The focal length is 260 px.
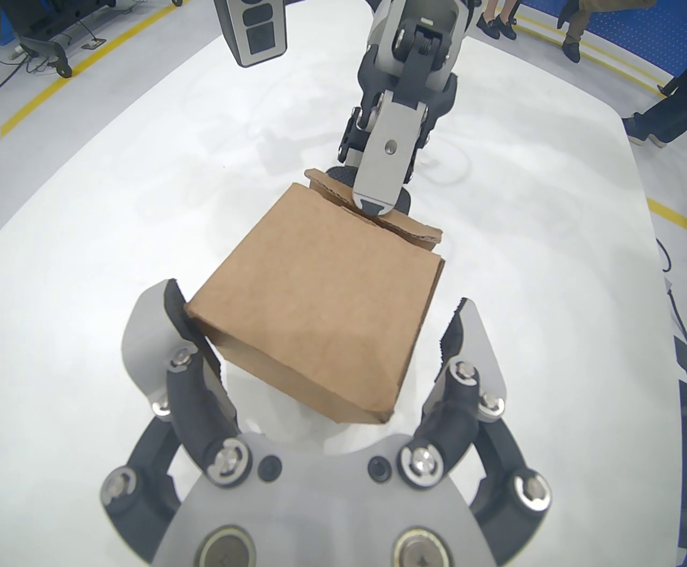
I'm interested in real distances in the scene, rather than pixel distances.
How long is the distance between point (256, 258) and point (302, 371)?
0.165 ft

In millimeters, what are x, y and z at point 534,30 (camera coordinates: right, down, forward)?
(1655, -2070, 1819)

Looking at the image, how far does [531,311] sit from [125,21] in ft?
8.741

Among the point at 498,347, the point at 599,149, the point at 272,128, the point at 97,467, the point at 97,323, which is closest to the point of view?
the point at 97,467

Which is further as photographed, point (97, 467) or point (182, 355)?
point (97, 467)

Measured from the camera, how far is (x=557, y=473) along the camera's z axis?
15.9 centimetres

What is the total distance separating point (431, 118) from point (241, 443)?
0.152 metres

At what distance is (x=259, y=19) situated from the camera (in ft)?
0.433

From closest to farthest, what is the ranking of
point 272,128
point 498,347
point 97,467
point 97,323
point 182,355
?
point 182,355, point 97,467, point 97,323, point 498,347, point 272,128

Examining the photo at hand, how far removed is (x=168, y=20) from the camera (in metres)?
1.505

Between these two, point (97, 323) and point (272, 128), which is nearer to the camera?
point (97, 323)

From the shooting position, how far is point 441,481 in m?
0.054

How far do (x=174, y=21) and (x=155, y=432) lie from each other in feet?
8.085

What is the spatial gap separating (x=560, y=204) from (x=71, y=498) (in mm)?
464

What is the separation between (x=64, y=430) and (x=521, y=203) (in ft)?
1.346

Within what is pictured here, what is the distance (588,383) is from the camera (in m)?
0.187

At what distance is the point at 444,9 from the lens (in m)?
0.112

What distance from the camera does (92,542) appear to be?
11.7cm

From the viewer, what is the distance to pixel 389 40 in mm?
113

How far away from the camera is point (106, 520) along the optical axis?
0.123 metres

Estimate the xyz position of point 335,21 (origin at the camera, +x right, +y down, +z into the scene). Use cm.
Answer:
(1.0, -39.4, 35.7)

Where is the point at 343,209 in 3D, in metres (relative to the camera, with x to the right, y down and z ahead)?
(0.007, -0.037, 0.123)

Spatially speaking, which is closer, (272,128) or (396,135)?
(396,135)
